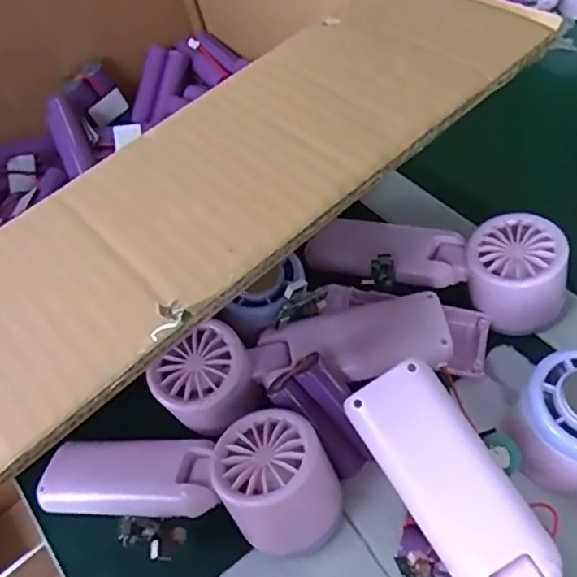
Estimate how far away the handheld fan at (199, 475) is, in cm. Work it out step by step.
Opposite edges: (52, 456), (341, 508)
Actual span ≈ 15.9 cm
Apparent span = √((341 − 52)² + (508 − 456)²) = 294 px
Focal length ≈ 600 px
Depth = focal length × actual span / apparent span = 600 × 15.9 / 294 = 32.4 cm
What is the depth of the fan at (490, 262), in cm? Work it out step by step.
Opposite edges: (307, 262), (569, 262)
Actual span ≈ 16.3 cm
Apparent span = 569 − 307 = 262 px
Depth = focal length × actual span / apparent span = 600 × 16.3 / 262 = 37.3 cm
